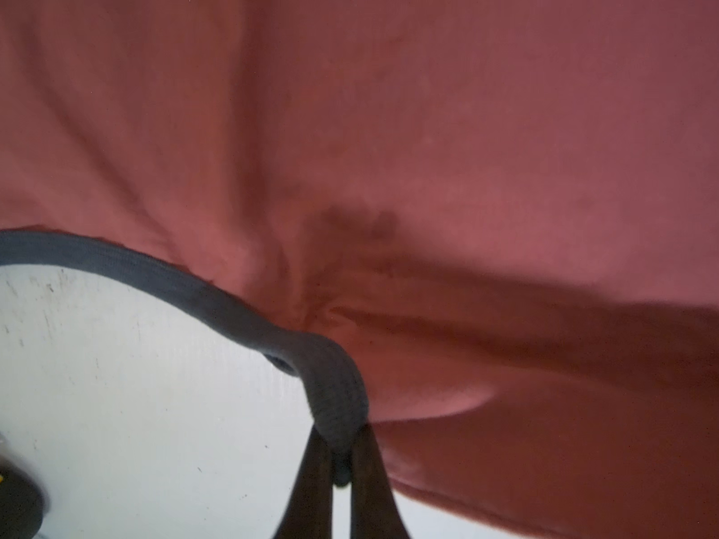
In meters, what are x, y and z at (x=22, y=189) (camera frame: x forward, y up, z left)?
(0.132, 0.035, 0.159)

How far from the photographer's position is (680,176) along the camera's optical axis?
12.2cm

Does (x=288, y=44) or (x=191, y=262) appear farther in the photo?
(x=191, y=262)

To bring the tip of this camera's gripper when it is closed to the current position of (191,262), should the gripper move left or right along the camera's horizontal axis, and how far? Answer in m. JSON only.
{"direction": "left", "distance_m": 0.080}

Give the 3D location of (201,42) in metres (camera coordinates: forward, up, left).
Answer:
(0.117, 0.085, 0.064)

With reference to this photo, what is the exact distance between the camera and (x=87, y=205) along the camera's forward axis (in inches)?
5.34

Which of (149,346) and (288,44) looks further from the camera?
(149,346)

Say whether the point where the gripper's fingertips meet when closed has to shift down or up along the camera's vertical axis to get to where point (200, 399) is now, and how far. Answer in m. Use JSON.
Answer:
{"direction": "down", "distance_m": 0.026}

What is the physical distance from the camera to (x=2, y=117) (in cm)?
12.1

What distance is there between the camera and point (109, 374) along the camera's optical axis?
0.582 feet

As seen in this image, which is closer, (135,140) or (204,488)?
(135,140)

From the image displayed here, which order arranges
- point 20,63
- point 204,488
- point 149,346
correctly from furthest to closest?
point 204,488, point 149,346, point 20,63

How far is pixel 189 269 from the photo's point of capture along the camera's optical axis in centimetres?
15.1

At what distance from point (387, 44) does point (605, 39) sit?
0.253 ft

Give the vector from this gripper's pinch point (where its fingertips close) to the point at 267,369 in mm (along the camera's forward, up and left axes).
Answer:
(83, -5, 49)

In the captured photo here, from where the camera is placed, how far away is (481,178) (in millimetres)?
127

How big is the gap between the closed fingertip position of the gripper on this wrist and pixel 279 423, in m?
0.113

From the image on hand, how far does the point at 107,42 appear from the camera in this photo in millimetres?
116

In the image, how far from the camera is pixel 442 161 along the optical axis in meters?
0.127

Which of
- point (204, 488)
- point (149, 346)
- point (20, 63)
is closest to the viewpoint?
point (20, 63)

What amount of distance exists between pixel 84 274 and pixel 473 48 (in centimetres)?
21.4

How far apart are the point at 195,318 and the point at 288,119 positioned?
0.104m

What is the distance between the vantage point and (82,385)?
0.180m

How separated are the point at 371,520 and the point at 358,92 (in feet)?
0.428

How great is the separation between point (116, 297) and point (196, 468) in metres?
0.123

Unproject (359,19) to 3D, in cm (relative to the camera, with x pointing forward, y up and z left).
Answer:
(11.4, 8.9, 0.0)

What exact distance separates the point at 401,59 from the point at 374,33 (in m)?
0.014
